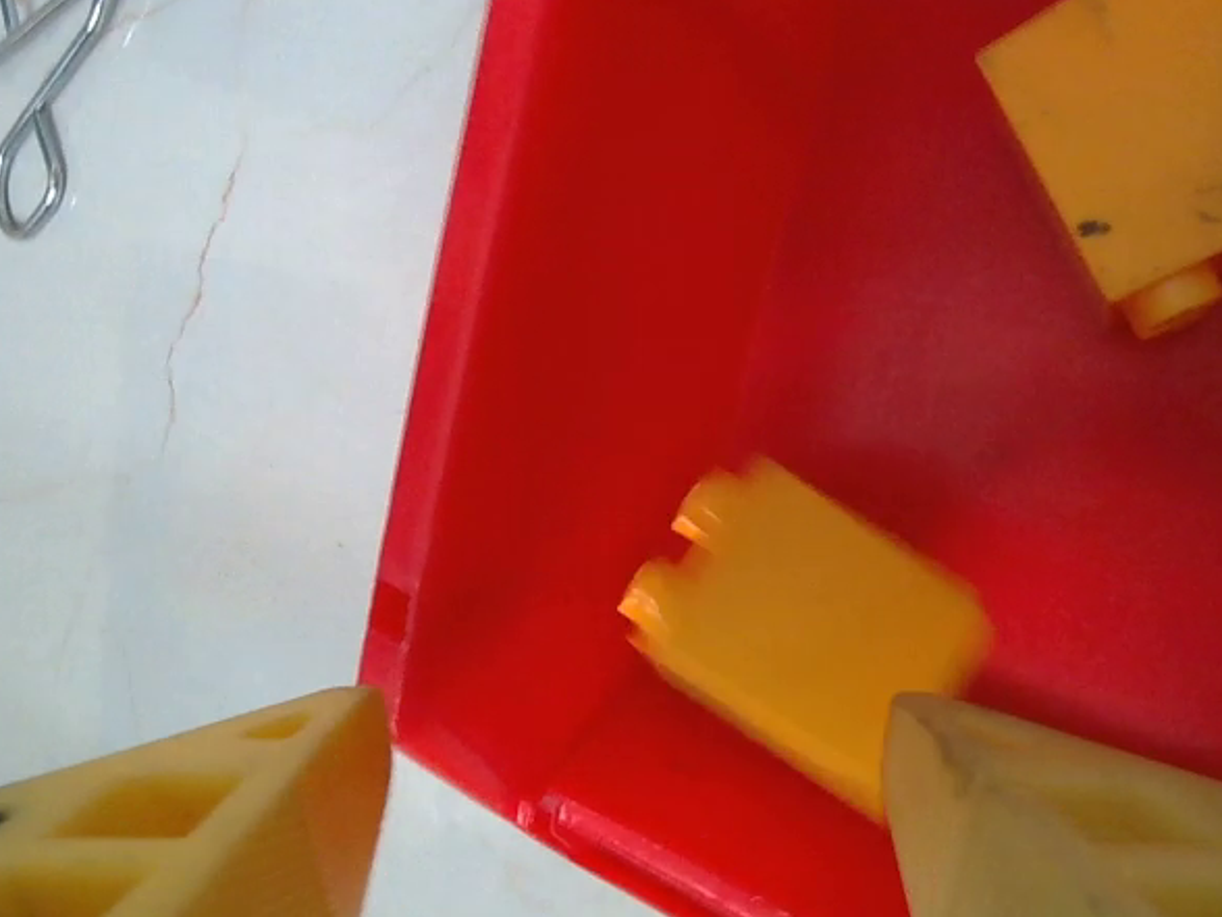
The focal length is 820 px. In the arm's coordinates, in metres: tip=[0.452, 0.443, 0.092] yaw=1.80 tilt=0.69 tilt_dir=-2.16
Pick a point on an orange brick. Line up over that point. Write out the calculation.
Orange brick: pixel (811, 647)
Where the gripper would land: (730, 678)
Error right in the image ≈ 0.011 m
Error up in the image ≈ 0.006 m
Image right, in the arm's axes = (cos(yaw), sin(yaw)) = (cos(1.80), sin(1.80)) = (-0.227, 0.974)
Image up, in the arm's axes = (-sin(yaw), cos(yaw)) = (-0.974, -0.227)
Move = error right × image right + error up × image up = 0.011 × (-0.227, 0.974) + 0.006 × (-0.974, -0.227) = (-0.008, 0.009) m
Goal = tip + move = (0.452, 0.443) + (-0.008, 0.009) = (0.444, 0.452) m
Length of the move = √((-0.008)² + 0.009²) = 0.012 m
Lined up to begin with (within 0.02 m)? 0.012 < 0.02, so yes
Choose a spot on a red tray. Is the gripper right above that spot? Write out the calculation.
Red tray: pixel (593, 315)
Where the gripper would land: (730, 678)
Error right in the image ≈ -0.017 m
Error up in the image ≈ 0.052 m
Image right, in the arm's axes = (cos(yaw), sin(yaw)) = (cos(1.80), sin(1.80)) = (-0.227, 0.974)
Image up, in the arm's axes = (-sin(yaw), cos(yaw)) = (-0.974, -0.227)
Move = error right × image right + error up × image up = -0.017 × (-0.227, 0.974) + 0.052 × (-0.974, -0.227) = (-0.047, -0.028) m
Goal = tip + move = (0.452, 0.443) + (-0.047, -0.028) = (0.405, 0.415) m
Length of the move = √((-0.047)² + (-0.028)²) = 0.055 m
Lined up (within 0.02 m)? 0.055 ≥ 0.02, so no
